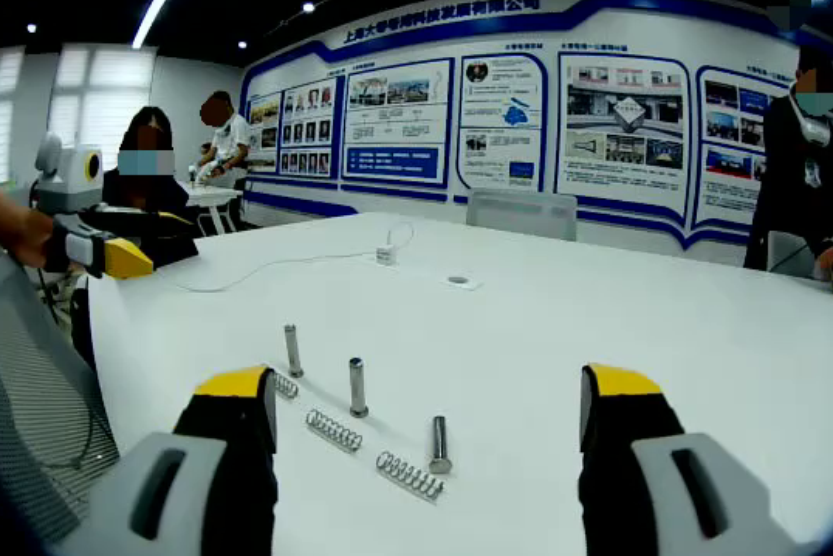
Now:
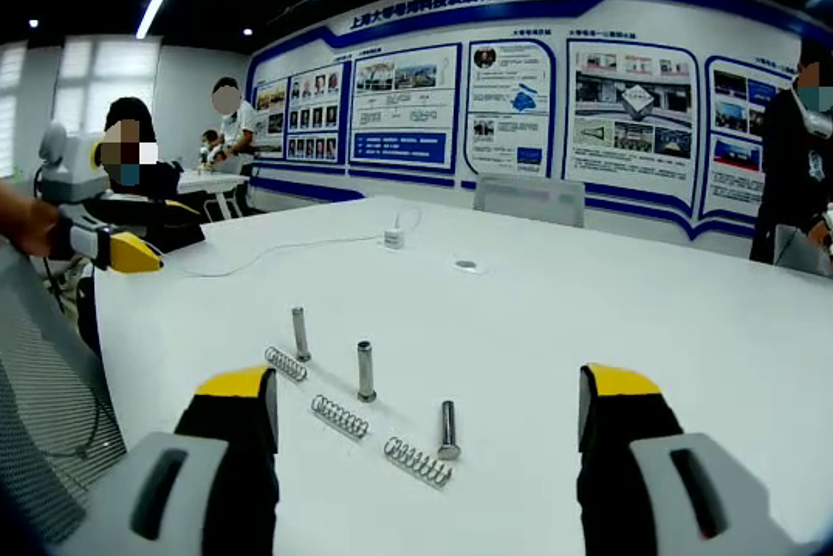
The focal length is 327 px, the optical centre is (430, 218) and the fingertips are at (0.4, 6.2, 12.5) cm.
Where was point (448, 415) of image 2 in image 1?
[440, 430]
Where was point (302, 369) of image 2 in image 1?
[294, 386]
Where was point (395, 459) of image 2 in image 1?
[387, 473]
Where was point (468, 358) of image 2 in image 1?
[459, 373]
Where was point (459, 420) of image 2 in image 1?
[450, 435]
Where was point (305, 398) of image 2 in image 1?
[299, 413]
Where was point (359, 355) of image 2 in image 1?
[351, 371]
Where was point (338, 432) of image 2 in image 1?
[332, 445]
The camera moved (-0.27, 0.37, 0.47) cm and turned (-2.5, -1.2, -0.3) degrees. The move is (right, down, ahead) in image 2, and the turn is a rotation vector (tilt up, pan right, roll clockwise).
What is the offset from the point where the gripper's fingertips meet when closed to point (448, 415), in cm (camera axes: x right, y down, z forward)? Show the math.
In image 1: (440, 430)
Lens distortion: too large to triangulate
Depth by eye: about 22.3 cm
Right of the camera: about 1.5 cm
Down from the camera: about 15.5 cm
From the fingertips = (right, down, depth) - fingertips = (1.5, 15.5, 22.3) - (0.4, 6.2, 12.5) = (1.1, 9.3, 9.8) cm
Between the fingers? no
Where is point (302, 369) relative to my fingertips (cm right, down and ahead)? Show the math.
In image 1: (294, 386)
Lens distortion: too large to triangulate
Depth by eye: about 26.9 cm
Right of the camera: about -12.1 cm
Down from the camera: about 14.3 cm
From the fingertips = (right, down, depth) - fingertips = (-12.1, 14.3, 26.9) - (0.4, 6.2, 12.5) = (-12.5, 8.1, 14.4) cm
Between the fingers? no
